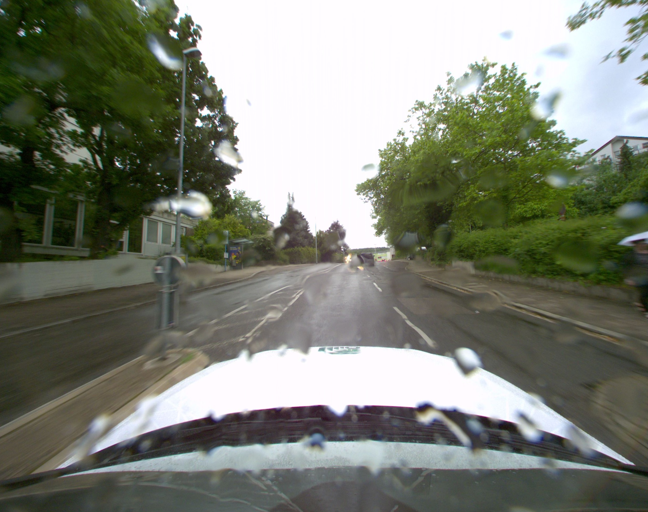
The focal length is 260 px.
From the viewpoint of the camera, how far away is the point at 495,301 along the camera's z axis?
24.8 ft

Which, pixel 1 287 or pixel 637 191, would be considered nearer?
pixel 1 287

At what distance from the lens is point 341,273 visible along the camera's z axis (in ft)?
61.0

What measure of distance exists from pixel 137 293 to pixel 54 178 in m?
4.67

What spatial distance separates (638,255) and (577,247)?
10.4ft

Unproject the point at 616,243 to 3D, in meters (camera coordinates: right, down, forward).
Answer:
(6.28, -0.27, 5.21)

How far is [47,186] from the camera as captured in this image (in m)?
9.26

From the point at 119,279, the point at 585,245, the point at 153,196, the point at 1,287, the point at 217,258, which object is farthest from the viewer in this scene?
the point at 217,258

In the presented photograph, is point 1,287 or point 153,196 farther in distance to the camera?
point 153,196

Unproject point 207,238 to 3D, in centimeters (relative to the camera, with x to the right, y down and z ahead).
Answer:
(-1053, -157, 2389)

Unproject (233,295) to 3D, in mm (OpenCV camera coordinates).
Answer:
(-3404, 1455, 9900)

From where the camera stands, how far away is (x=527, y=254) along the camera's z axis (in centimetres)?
948

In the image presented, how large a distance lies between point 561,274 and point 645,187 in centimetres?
2931

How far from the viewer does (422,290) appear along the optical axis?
999cm

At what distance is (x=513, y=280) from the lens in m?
10.3

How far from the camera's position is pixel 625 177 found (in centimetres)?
4487

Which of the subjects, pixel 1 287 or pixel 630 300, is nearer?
pixel 630 300

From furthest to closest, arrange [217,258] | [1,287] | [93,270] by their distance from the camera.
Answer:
[217,258] → [93,270] → [1,287]

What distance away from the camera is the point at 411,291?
31.7ft

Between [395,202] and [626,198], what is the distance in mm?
25668

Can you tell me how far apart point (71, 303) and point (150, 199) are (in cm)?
638

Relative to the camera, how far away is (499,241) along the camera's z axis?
11.8 m

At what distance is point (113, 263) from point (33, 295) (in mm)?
3115
